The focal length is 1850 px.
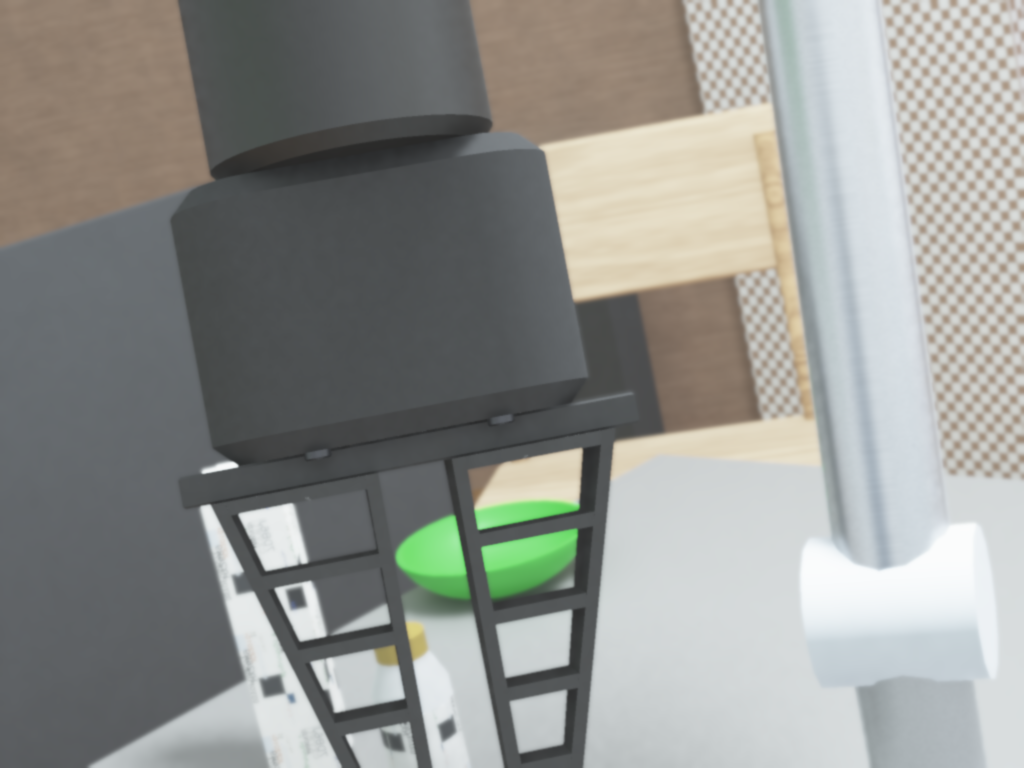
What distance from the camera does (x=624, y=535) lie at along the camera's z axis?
141.1 cm

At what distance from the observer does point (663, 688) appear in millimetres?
1130

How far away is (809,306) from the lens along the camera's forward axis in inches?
30.90

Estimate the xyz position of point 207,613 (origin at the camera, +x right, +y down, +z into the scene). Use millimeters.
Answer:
(-263, 198, 1599)

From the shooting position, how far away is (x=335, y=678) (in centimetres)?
113.5

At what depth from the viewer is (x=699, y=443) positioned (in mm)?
2289

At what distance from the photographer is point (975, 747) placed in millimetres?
802

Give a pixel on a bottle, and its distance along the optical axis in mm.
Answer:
(432,702), 1020 mm

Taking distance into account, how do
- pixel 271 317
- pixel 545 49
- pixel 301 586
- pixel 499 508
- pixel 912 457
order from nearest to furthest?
pixel 271 317 → pixel 912 457 → pixel 301 586 → pixel 499 508 → pixel 545 49

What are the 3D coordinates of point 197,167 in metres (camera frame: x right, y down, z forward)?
(-0.644, -0.443, 3.794)

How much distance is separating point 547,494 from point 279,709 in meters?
1.130

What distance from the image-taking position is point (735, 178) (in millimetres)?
2228

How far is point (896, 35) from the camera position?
309.8 centimetres

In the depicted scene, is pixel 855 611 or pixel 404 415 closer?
pixel 404 415

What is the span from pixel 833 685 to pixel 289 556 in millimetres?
392

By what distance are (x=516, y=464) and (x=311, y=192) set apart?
2038mm

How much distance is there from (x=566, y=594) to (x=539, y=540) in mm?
1061

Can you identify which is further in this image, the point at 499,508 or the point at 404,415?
the point at 499,508
